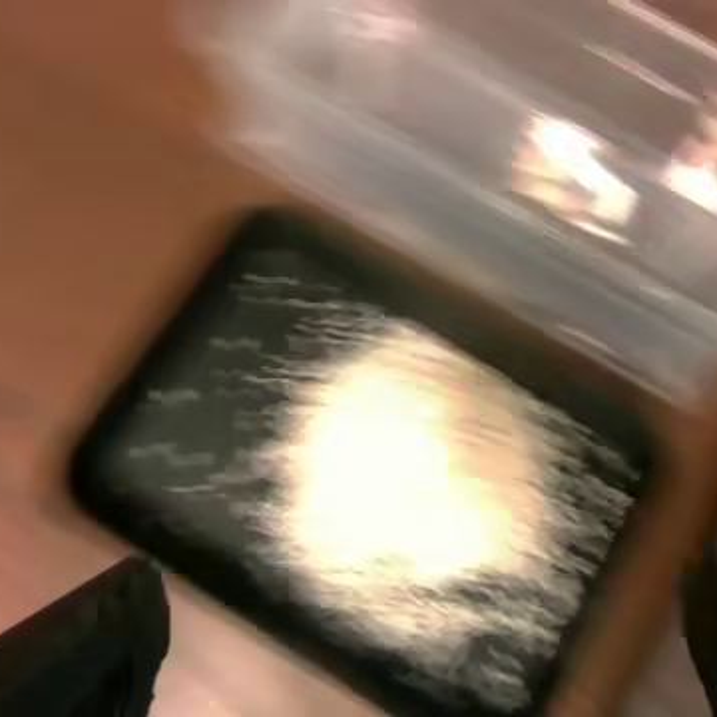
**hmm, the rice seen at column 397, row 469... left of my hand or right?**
left

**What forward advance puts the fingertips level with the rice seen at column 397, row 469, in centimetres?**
22.3 cm

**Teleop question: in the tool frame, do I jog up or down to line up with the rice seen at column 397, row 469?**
down

